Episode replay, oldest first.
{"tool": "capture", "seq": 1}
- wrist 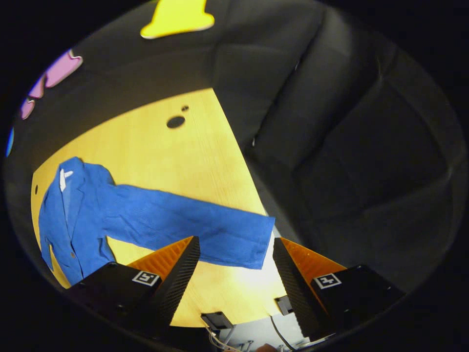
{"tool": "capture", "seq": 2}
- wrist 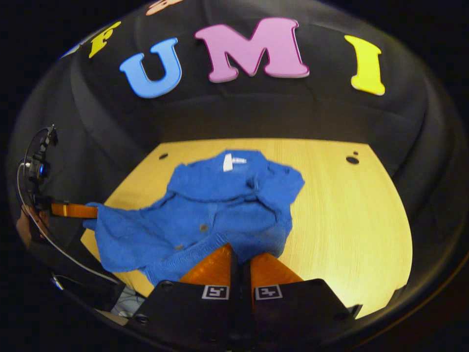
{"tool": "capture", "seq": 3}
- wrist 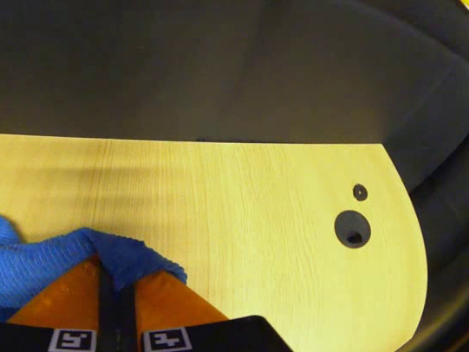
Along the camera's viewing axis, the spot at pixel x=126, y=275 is 11.3 cm out.
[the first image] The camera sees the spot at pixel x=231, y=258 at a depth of 26.6 cm.
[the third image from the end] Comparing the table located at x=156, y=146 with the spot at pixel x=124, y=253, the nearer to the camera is the spot at pixel x=124, y=253.
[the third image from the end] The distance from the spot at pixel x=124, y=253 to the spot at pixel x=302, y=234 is 82.3 cm.
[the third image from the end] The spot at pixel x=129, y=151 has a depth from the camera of 35.4 cm.
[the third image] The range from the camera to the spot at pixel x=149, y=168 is 28.4 cm.
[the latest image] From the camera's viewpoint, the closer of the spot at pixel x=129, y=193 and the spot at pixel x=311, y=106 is the spot at pixel x=129, y=193.
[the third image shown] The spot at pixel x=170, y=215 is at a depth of 25.8 cm.
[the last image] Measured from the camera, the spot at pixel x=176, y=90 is 24.0 cm away.
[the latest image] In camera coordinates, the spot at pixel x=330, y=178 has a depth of 35.0 cm.
